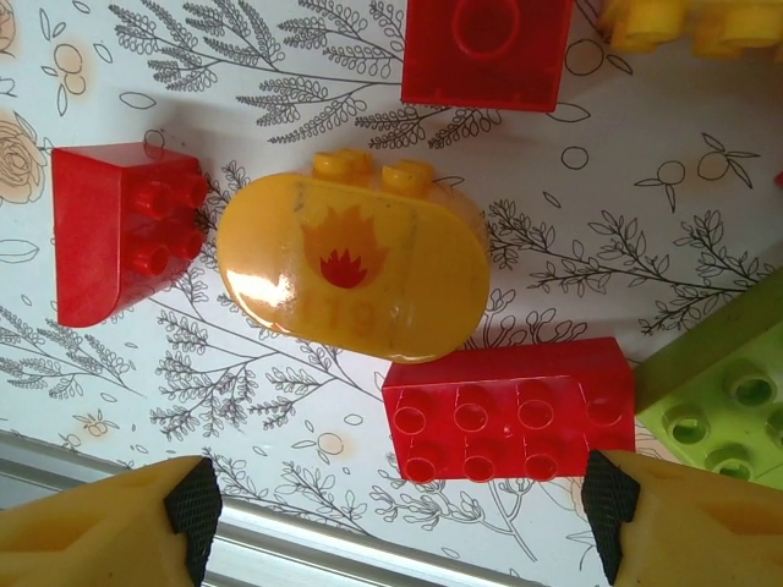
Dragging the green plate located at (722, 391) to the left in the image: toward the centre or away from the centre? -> toward the centre
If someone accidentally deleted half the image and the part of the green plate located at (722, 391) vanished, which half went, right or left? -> right
